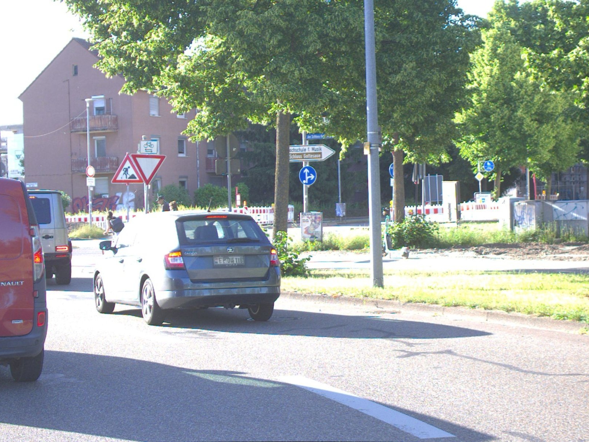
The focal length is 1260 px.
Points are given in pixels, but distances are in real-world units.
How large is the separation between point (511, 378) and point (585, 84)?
7075 mm

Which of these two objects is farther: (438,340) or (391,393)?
(438,340)

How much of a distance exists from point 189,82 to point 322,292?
9.19m

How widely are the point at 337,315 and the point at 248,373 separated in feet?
18.9

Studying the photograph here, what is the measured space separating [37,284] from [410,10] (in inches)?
621

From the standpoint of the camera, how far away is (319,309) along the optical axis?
17707 mm

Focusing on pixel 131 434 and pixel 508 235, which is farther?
pixel 508 235

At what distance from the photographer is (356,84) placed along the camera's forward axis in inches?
1025

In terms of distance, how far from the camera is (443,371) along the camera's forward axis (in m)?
11.0

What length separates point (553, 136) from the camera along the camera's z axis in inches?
2811

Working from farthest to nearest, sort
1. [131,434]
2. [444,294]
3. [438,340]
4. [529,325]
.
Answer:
[444,294], [529,325], [438,340], [131,434]

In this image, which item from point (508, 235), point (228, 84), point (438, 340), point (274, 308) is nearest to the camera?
point (438, 340)

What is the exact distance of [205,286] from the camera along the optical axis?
1509cm

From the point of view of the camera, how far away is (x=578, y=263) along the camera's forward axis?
79.8 ft

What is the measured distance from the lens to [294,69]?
21786 mm

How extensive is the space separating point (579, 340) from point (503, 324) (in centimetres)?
194

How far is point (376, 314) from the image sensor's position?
16.8 m

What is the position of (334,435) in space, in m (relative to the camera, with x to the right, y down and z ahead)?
(0.26, 1.38, 8.19)

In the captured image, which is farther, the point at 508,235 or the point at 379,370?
the point at 508,235

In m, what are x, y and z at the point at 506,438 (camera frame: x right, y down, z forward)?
(1.34, 1.37, 7.99)

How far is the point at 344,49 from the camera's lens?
73.0 feet

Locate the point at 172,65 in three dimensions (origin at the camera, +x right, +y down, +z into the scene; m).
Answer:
(-2.53, -3.21, 26.20)

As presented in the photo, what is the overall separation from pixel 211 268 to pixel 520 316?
3.85 metres
